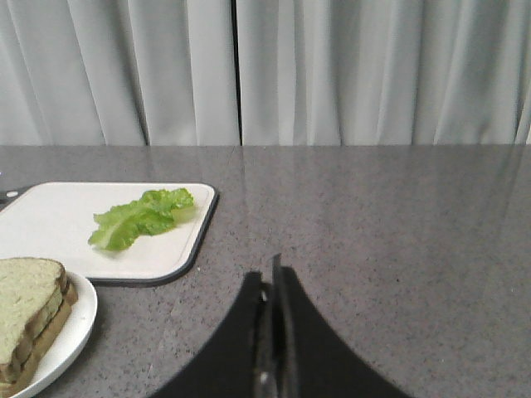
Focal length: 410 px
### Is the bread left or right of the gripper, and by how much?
Should be 0.216 metres to the left.

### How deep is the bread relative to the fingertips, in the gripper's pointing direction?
About 0.228 metres, forward only.

